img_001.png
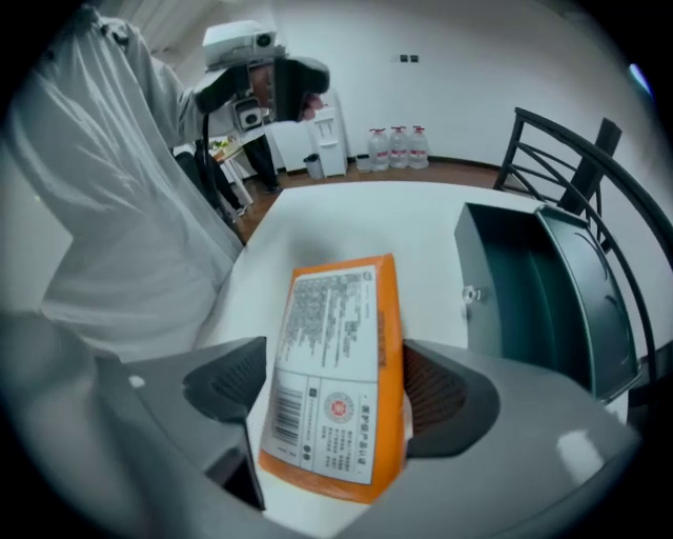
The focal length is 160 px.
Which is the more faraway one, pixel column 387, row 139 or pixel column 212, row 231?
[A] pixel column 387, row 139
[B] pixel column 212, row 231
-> A
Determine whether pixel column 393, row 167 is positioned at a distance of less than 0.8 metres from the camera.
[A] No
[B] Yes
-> A
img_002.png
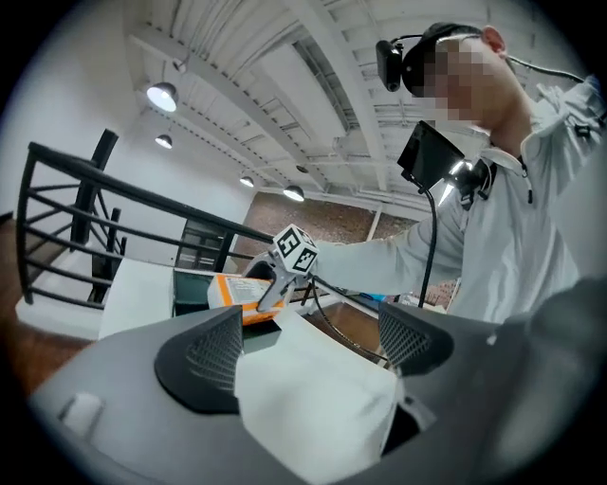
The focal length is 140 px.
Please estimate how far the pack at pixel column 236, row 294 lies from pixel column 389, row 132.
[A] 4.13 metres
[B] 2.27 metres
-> B
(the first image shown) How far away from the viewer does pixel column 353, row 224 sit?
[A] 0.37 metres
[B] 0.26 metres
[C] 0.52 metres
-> B
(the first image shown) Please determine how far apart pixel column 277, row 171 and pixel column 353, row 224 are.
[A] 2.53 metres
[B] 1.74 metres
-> A
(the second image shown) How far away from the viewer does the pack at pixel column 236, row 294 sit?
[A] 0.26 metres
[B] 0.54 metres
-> A
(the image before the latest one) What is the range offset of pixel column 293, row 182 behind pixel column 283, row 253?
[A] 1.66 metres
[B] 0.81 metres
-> A
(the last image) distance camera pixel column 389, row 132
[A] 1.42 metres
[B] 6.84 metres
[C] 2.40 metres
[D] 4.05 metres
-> A
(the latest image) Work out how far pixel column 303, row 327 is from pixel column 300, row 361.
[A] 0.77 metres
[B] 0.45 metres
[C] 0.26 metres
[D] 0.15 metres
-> D
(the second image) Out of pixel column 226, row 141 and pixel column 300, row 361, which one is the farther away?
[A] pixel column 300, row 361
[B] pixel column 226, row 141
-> B
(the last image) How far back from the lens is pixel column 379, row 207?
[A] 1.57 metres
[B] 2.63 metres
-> B
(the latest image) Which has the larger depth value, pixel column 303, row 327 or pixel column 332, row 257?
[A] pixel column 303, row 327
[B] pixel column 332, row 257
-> A
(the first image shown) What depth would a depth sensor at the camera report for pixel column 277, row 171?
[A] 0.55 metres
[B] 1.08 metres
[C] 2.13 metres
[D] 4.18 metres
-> C
